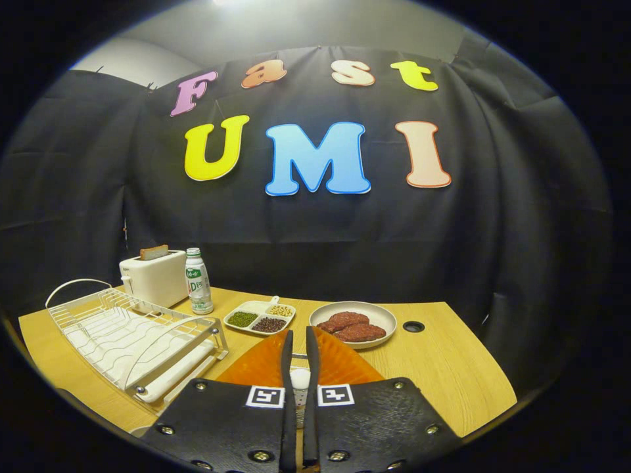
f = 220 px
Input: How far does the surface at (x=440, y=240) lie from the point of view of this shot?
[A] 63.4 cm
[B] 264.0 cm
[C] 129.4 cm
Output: A
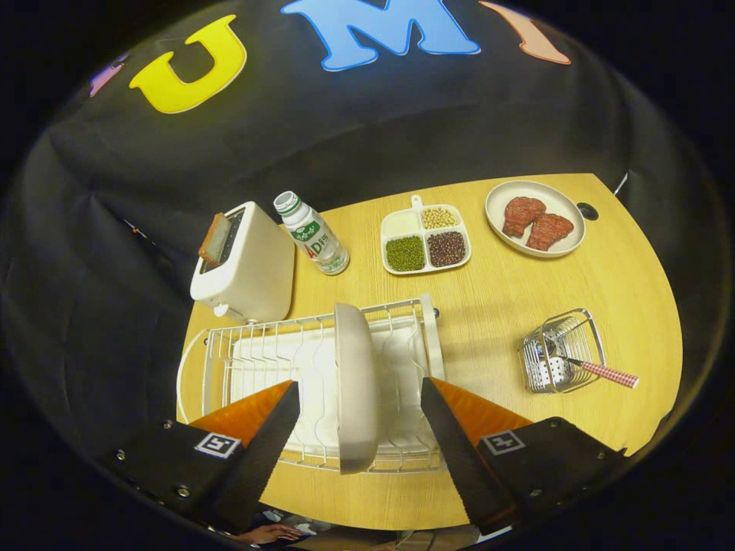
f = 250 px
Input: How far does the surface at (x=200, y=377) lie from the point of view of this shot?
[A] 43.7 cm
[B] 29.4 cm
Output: A
